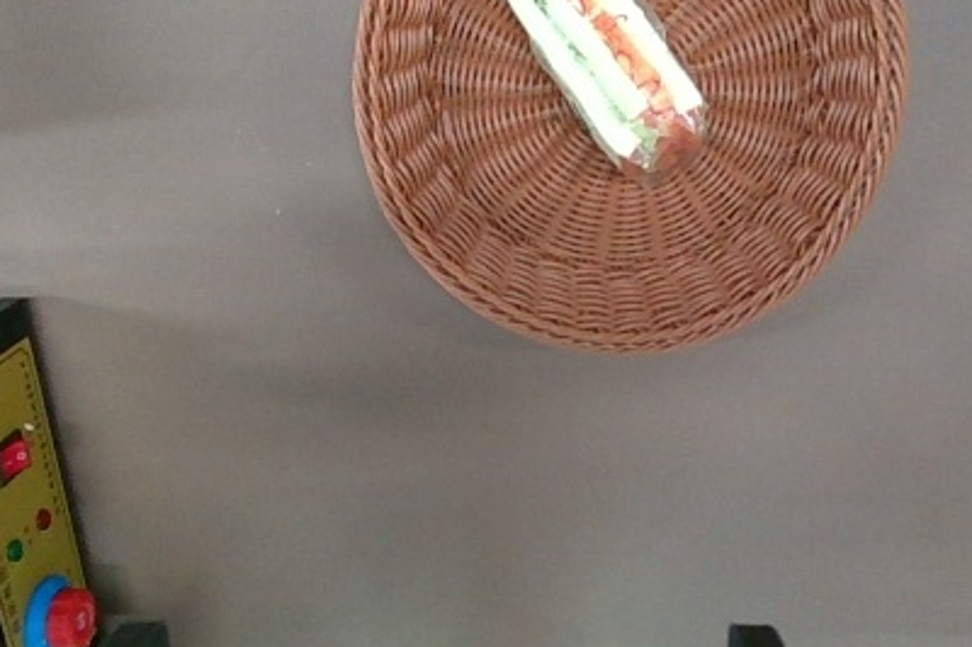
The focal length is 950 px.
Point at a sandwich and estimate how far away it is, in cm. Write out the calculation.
Position in the image: (598, 37)
Edge pixels: (551, 74), (643, 10)
Size in the image = sqrt((643 - 551)^2 + (74 - 10)^2) = 112 px
True size ≈ 5.3 cm
Distance = focal length * true size / size in the image = 950 * 5.3 / 112 = 45.0 cm
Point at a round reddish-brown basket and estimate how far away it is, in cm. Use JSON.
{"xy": [448, 203], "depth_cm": 55.4}
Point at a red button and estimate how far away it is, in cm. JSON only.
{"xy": [13, 458], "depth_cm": 57.9}
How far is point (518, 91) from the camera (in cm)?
53.7
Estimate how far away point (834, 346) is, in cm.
60.6
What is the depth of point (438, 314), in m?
0.606
